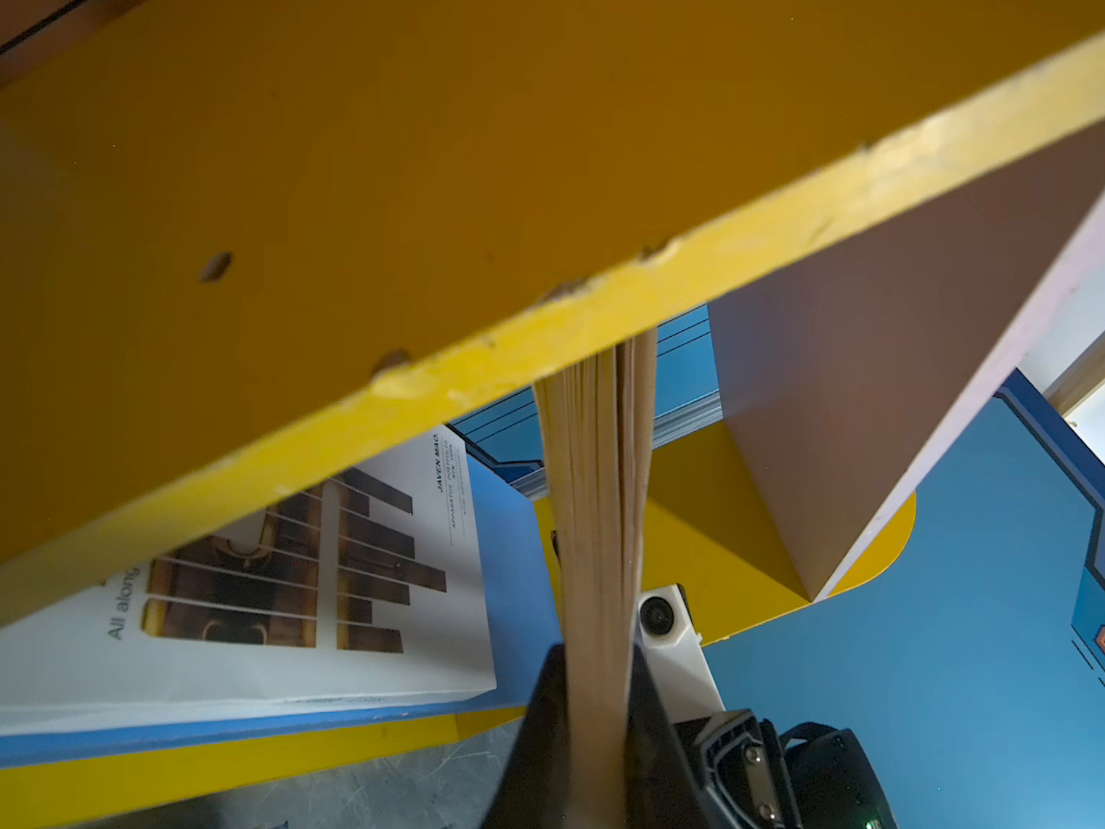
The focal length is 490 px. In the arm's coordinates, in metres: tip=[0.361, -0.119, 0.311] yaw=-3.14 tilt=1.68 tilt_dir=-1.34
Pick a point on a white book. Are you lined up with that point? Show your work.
White book: pixel (319, 608)
Going straight down, the gripper lands: below the image
Offset right in the image ≈ 0.003 m
Offset up in the image ≈ 0.102 m
Image right, in the arm's axes = (cos(yaw), sin(yaw)) = (cos(-3.14), sin(-3.14)) = (-1.000, -0.002)
Image up, in the arm's axes = (-sin(yaw), cos(yaw)) = (0.002, -1.000)
Move = offset right × image right + offset up × image up = 0.003 × (-1.000, -0.002) + 0.102 × (0.002, -1.000) = (-0.003, -0.102) m
New position = tip + move = (0.361, -0.119) + (-0.003, -0.102) = (0.358, -0.221) m
Length of the move = √((-0.003)² + (-0.102)²) = 0.102 m
Lined up (within 0.02 m)? 0.102 ≥ 0.02, so no
